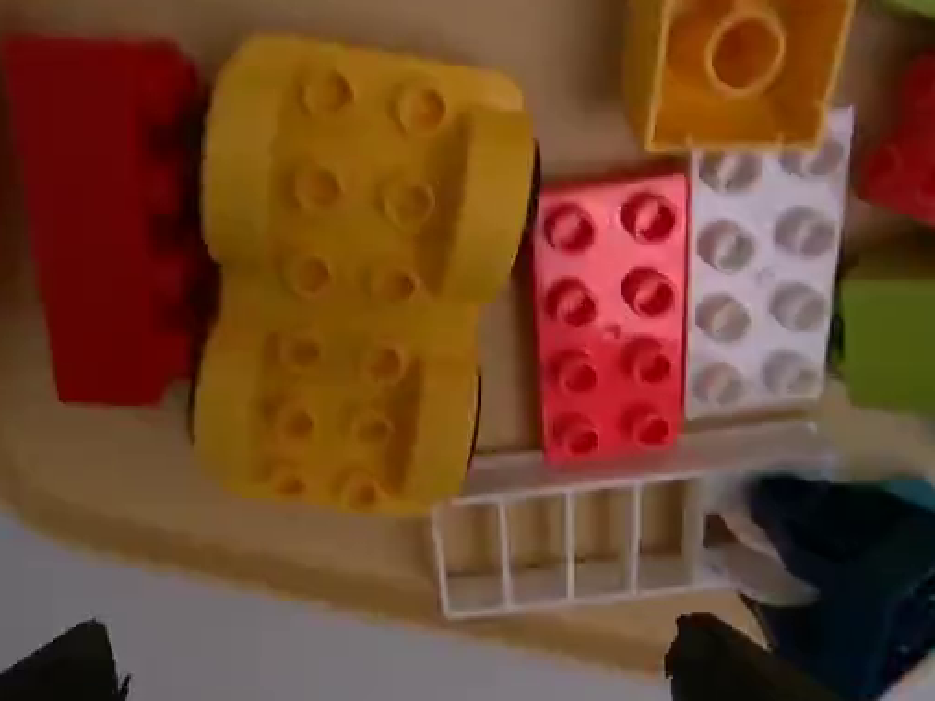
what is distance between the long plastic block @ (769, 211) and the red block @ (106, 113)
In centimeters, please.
~12.7 centimeters
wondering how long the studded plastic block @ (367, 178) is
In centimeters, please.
~8.9 centimeters
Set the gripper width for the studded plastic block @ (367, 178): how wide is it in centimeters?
~5.1 centimeters
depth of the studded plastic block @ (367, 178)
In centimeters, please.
~12.7 centimeters
